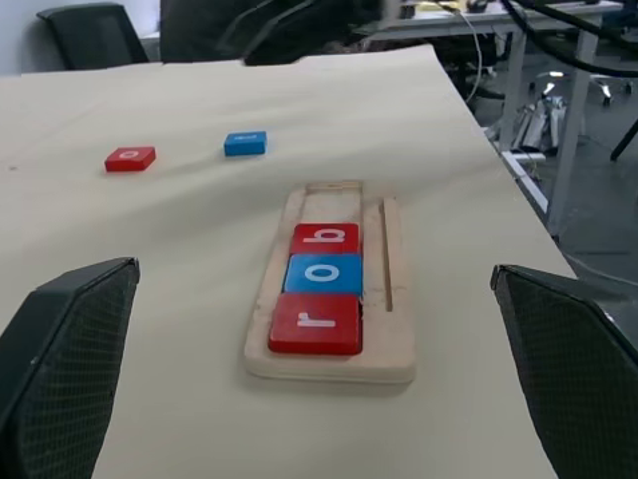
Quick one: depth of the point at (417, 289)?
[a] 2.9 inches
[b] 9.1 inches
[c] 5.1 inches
b
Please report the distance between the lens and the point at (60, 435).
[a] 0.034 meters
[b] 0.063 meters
b
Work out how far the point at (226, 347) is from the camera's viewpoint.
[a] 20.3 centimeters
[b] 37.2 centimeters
a
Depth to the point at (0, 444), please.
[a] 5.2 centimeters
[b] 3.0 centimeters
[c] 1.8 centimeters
a
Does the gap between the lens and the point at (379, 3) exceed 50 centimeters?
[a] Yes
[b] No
b
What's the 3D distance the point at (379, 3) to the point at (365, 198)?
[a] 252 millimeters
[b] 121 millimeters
b
